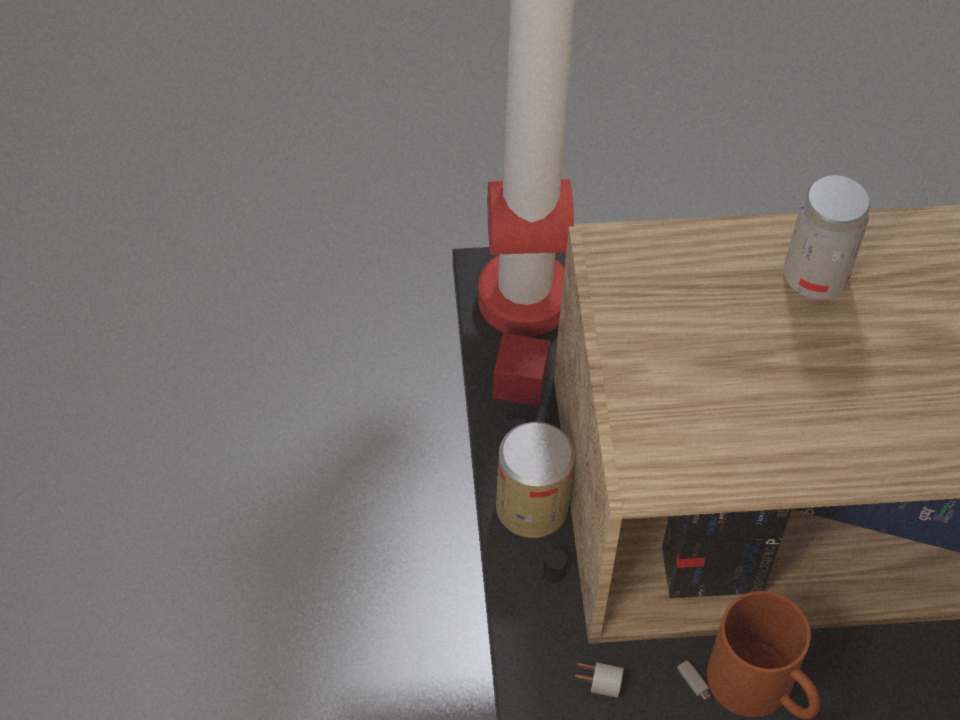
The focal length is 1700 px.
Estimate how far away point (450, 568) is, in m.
2.387
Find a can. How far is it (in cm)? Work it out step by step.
Position in the image: (534, 479)
Endpoints: (498, 477), (571, 482)
Apparent size = √((571 - 498)² + (482 - 477)²) = 73 px
Actual size ≈ 7.1 cm
Distance from the camera = focal length · actual size / apparent size = 1700 · 7.1 / 73 = 165.3 cm
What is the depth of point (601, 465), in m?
1.490
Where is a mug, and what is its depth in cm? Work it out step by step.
Position in the image: (766, 645)
Endpoints: (711, 655), (805, 655)
Apparent size = 805 - 711 = 94 px
Actual size ≈ 8.9 cm
Distance from the camera = focal length · actual size / apparent size = 1700 · 8.9 / 94 = 161.0 cm
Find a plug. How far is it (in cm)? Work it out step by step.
Position in the image: (694, 679)
Endpoints: (682, 664), (707, 697)
Apparent size = √((707 - 682)² + (697 - 664)²) = 41 px
Actual size ≈ 3.9 cm
Distance from the camera = focal length · actual size / apparent size = 1700 · 3.9 / 41 = 161.7 cm
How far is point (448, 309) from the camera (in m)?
2.649
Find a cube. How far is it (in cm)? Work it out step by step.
Position in the image: (521, 369)
Endpoints: (515, 401), (526, 337)
Apparent size = √((526 - 515)² + (401 - 337)²) = 65 px
Actual size ≈ 6.9 cm
Distance from the camera = focal length · actual size / apparent size = 1700 · 6.9 / 65 = 180.5 cm
